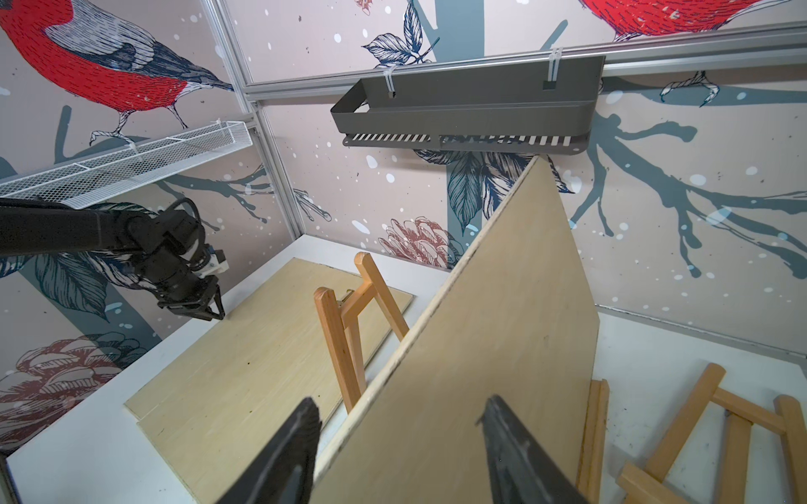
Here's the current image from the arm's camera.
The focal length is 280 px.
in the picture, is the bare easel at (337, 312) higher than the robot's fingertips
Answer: Yes
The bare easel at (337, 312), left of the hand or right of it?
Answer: Left
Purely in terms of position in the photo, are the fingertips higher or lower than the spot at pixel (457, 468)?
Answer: Higher
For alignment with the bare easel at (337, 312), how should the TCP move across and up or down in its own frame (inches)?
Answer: Left: 2.9 inches and down: 4.5 inches
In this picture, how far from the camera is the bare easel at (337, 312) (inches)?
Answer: 12.6 inches
